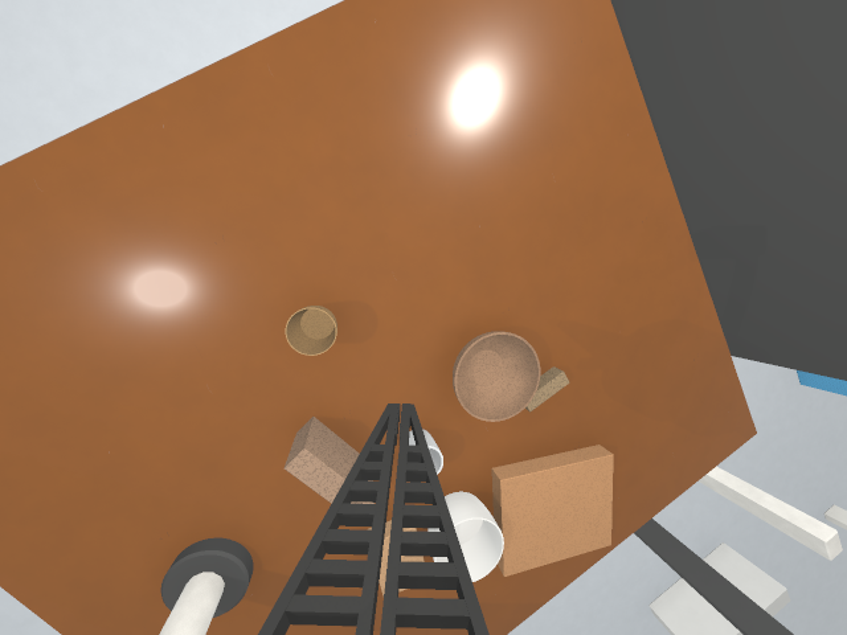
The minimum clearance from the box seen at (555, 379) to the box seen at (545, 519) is 0.086 meters.
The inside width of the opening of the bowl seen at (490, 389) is 0.107 meters.
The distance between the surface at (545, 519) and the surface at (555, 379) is 0.204 meters.
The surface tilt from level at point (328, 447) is 90 deg.
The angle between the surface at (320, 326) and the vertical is 90 deg.
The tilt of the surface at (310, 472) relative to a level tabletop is 0 deg.
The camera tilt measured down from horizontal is 75 deg.
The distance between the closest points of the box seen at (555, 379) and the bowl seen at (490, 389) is 0.008 meters.
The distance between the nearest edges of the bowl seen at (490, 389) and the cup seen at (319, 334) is 0.141 meters.
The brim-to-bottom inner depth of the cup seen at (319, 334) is 0.054 meters.
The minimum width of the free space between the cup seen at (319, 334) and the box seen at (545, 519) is 0.288 meters.
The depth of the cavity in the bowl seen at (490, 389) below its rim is 0.039 meters.
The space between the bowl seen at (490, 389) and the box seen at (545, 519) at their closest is 0.093 meters.
